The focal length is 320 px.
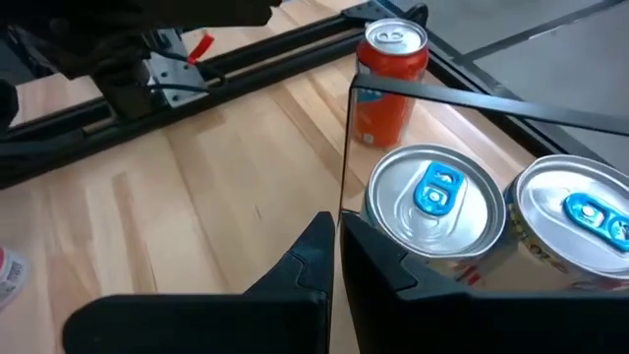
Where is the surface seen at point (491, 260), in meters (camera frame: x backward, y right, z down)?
(-0.139, 0.079, 0.037)

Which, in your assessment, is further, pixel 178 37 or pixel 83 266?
pixel 178 37

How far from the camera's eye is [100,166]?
364 millimetres

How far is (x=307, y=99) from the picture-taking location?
16.36 inches

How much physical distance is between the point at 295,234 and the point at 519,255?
211 mm

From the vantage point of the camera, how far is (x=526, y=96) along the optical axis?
155.4 centimetres

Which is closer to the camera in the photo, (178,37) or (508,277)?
(508,277)

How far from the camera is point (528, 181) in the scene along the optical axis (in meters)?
0.126

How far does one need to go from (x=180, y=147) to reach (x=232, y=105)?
0.087m

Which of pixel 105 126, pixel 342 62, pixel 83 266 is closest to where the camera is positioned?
pixel 83 266

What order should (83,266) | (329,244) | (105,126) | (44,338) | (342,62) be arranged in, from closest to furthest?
(329,244)
(44,338)
(83,266)
(105,126)
(342,62)

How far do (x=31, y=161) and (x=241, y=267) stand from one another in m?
0.270

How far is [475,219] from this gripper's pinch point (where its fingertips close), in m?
0.051

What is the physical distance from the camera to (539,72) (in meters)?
1.656

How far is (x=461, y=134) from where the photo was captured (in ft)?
1.228

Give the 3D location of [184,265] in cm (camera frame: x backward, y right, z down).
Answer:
(-29.4, -11.9, 8.5)

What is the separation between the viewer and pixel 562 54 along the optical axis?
5.688 ft

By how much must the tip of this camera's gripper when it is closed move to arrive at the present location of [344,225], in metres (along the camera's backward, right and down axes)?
(0.016, -0.001, -0.004)

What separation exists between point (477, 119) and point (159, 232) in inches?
14.96

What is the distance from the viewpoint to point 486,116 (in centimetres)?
38.8

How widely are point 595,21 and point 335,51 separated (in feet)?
7.616

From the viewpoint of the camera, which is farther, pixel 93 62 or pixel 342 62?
pixel 342 62

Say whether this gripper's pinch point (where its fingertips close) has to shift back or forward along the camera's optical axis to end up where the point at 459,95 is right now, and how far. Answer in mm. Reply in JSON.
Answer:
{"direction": "forward", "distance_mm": 47}

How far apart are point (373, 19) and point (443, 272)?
17.51 inches

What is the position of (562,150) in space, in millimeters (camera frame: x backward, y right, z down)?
(-334, 265, -25)

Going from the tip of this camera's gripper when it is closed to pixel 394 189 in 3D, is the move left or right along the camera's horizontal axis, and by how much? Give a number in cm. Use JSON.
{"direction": "right", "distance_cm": 2.2}

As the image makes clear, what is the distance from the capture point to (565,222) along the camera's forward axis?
0.116 meters
